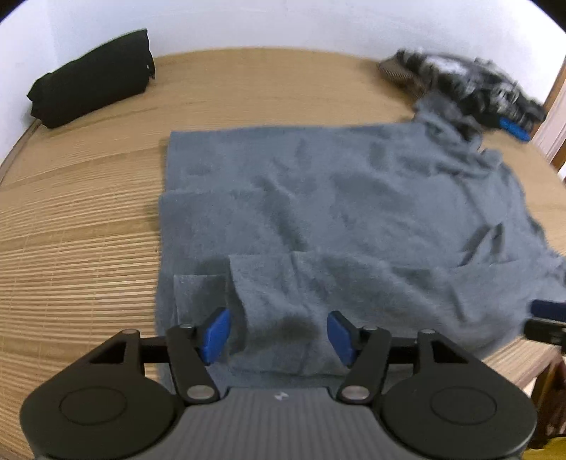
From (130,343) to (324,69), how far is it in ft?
2.106

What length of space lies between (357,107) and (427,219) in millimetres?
259

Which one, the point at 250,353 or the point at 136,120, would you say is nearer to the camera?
the point at 250,353

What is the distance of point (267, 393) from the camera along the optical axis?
0.060 metres

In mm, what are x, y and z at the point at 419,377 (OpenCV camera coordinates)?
(39, 36, 61)

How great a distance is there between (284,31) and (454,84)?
0.428 m

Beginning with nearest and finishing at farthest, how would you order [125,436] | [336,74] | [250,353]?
[125,436] → [250,353] → [336,74]

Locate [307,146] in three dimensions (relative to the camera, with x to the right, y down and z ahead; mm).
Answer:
(35, -136, 337)

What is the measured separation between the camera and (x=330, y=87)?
45.4 centimetres

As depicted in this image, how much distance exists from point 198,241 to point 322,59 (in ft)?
1.946

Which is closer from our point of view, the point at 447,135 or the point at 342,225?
the point at 342,225

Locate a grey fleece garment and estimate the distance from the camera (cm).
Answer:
(336, 205), 28.4 cm

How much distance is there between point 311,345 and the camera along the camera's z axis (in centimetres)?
20.1

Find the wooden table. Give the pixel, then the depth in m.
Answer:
(88,212), 0.259 m

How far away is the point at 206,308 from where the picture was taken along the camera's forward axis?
20.5 cm

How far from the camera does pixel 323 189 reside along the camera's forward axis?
29.3cm

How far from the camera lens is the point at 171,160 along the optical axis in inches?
12.03

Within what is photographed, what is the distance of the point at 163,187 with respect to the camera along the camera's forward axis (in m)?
0.286

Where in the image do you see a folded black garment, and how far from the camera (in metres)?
(92, 94), 0.325 metres

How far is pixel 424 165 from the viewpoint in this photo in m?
0.338
